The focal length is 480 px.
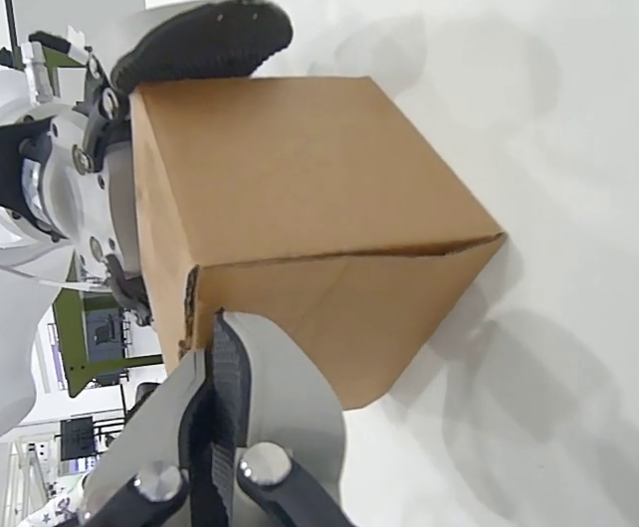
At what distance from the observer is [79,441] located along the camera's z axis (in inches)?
183.52

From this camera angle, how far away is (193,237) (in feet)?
0.334

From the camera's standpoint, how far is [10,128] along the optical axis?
0.212 m

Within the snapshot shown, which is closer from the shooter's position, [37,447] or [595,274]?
[595,274]

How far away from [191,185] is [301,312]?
0.040 m

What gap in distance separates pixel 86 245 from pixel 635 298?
19.8 cm

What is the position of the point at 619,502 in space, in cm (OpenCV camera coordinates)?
(6.1, 4.7, 9.6)

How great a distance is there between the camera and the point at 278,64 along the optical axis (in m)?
0.239

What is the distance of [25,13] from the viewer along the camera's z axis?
1.291 meters

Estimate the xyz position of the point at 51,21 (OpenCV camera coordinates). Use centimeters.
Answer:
(-74.8, -69.3, 131.3)

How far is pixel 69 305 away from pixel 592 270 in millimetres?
984

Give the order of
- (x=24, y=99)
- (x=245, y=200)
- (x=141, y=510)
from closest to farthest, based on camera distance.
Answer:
(x=141, y=510), (x=245, y=200), (x=24, y=99)

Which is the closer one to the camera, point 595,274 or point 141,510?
point 141,510

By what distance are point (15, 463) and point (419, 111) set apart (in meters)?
6.264

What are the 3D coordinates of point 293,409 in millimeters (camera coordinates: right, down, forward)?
(-5, 28, 91)

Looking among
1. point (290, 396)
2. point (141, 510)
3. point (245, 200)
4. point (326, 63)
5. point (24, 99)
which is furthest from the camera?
point (24, 99)

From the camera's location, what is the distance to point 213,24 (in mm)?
134

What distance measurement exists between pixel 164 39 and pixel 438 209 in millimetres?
82

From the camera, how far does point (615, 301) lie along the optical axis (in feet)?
0.319

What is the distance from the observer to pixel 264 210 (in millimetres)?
112

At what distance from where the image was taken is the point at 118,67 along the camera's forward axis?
132 millimetres

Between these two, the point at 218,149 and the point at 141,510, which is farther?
the point at 218,149

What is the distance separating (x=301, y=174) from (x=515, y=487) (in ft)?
0.315
